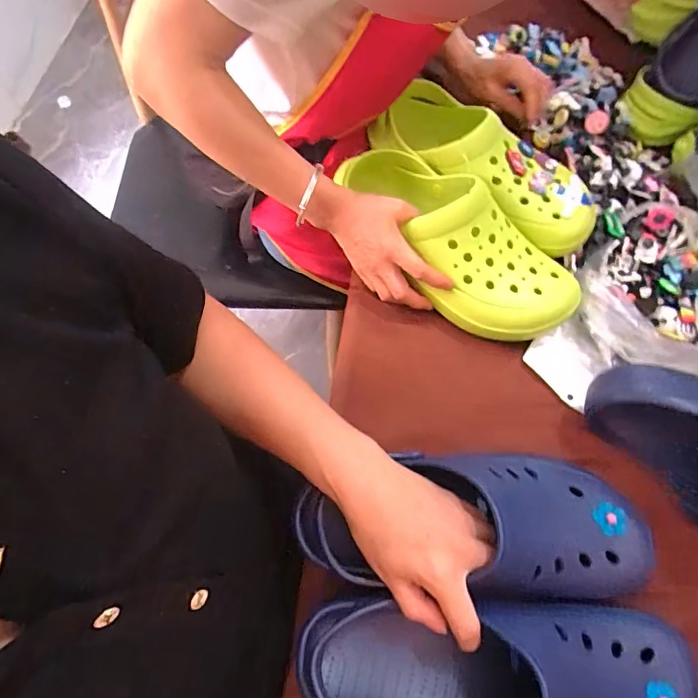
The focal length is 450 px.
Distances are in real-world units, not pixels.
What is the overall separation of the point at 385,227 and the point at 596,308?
230mm

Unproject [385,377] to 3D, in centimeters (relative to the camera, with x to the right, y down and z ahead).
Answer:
(4.0, 3.1, 48.9)

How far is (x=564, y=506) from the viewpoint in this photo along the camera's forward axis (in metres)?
0.369

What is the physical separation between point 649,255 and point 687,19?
292 millimetres

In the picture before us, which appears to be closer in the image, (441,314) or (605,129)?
(441,314)

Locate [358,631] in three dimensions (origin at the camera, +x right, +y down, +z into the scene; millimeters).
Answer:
(8, 221, 353)

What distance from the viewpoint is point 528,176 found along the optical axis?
19.17 inches

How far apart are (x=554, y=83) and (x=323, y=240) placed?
0.377 meters

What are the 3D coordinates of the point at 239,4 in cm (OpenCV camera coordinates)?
(-8.4, -26.6, 34.8)

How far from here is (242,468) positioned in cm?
39.4

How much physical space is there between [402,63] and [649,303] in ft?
1.140

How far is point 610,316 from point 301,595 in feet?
1.286

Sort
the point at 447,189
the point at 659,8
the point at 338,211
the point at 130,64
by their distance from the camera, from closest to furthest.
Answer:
the point at 130,64
the point at 338,211
the point at 447,189
the point at 659,8

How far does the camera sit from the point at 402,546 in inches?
12.77

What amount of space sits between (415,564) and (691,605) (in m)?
0.263

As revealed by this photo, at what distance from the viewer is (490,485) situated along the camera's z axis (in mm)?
364

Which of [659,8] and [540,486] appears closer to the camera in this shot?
[540,486]

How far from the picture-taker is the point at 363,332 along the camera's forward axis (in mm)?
503

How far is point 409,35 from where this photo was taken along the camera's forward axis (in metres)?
0.416

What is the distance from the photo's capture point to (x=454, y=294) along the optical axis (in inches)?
18.27

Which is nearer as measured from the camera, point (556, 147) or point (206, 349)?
point (206, 349)

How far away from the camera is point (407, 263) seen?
457 mm

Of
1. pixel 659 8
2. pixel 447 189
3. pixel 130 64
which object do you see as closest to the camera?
pixel 130 64
